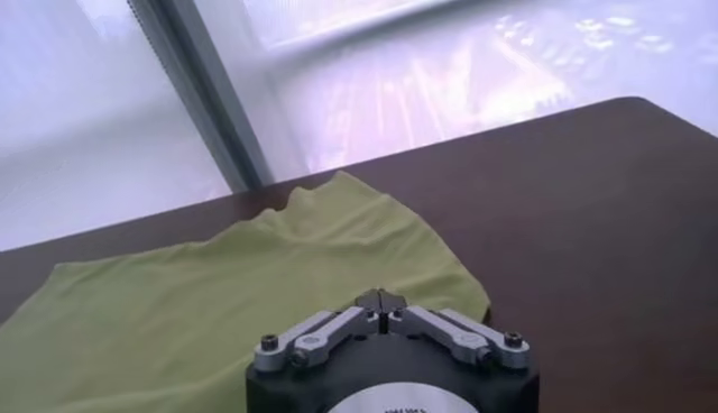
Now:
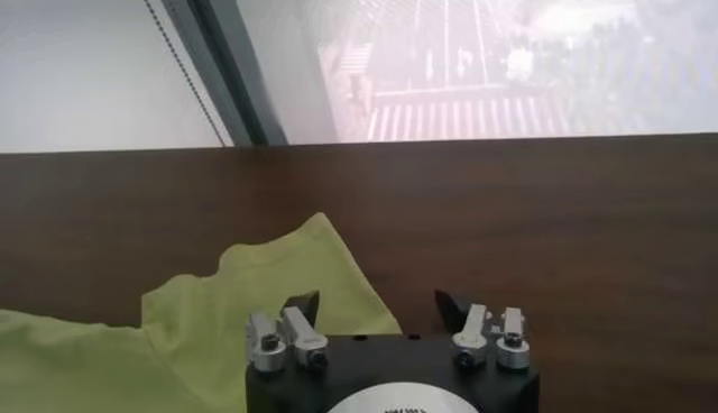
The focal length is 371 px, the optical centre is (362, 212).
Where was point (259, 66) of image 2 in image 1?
[250, 129]
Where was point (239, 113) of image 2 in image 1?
[239, 166]
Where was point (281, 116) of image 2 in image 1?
[269, 163]
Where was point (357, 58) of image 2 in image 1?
[318, 111]
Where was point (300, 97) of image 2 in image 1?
[282, 146]
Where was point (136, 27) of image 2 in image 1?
[161, 116]
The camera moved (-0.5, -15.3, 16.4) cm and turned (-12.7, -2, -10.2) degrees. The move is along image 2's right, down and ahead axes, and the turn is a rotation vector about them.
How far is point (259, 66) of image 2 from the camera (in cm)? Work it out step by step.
Match in image 1: (250, 129)
Lens distortion: small
Without the rotation = (250, 129) rotated by (12.7, 2, 10.2) degrees = (280, 19)
Disparity in y = 19 - 66 = -47 px
Pixels from centre = 19 - 212 = -193 px
Depth = (focal length * move down - pixels from centre * move ahead) / disparity = (371 * (-15.3) - (-193) * 16.4) / (-47) = (-5676.3 - (-3165.2)) / (-47) = -2511.1 / (-47) = 53.4 cm
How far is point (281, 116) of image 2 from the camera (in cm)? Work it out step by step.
Match in image 1: (269, 163)
Lens distortion: small
Without the rotation = (269, 163) rotated by (12.7, 2, 10.2) degrees = (296, 61)
Disparity in y = 61 - 116 = -55 px
Pixels from centre = 61 - 212 = -151 px
Depth = (focal length * move down - pixels from centre * move ahead) / disparity = (371 * (-15.3) - (-151) * 16.4) / (-55) = (-5676.3 - (-2476.4)) / (-55) = -3199.9 / (-55) = 58.2 cm
